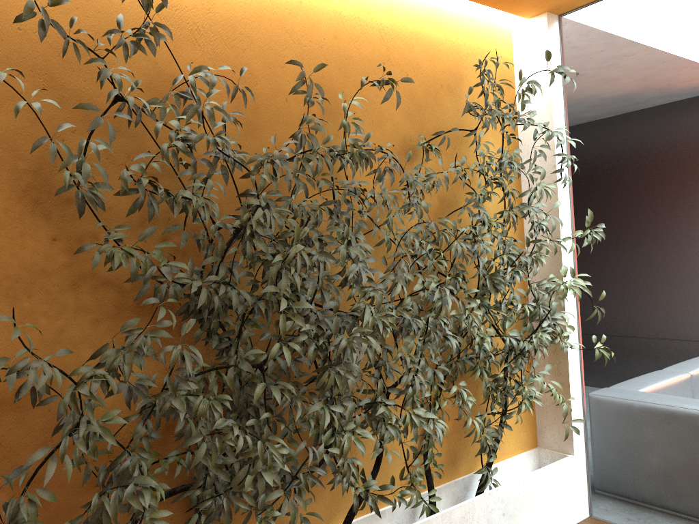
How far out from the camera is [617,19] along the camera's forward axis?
4.02 meters

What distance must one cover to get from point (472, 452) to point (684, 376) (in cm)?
195

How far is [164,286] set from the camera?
2.00 meters

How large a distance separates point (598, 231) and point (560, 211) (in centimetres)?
26

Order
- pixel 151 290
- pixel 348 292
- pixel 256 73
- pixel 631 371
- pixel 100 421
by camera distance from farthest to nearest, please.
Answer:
pixel 631 371
pixel 348 292
pixel 256 73
pixel 151 290
pixel 100 421

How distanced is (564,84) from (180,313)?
234 centimetres

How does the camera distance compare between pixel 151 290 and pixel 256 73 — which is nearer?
pixel 151 290

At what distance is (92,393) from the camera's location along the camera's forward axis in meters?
1.68

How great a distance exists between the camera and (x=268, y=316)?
2312 mm

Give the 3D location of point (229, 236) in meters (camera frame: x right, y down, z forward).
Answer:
(-0.50, -0.11, 2.52)

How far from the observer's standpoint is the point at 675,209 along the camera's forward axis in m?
6.09

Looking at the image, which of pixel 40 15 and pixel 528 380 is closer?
pixel 40 15

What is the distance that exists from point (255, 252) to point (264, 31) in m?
1.03

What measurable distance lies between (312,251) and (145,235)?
611mm

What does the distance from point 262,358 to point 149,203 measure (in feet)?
2.29

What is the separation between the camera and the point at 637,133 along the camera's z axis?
20.8ft

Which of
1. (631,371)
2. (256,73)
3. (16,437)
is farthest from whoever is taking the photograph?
(631,371)

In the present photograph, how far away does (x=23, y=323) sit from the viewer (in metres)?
2.05

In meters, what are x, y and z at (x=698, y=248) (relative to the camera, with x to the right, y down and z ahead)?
(3.42, -0.14, 5.93)

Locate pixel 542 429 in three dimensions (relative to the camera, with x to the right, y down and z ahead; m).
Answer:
(1.18, 1.03, 3.70)

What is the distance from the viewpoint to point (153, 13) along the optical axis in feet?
7.74

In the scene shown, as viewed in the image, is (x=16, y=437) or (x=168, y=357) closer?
(x=16, y=437)

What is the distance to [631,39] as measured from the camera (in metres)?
4.12
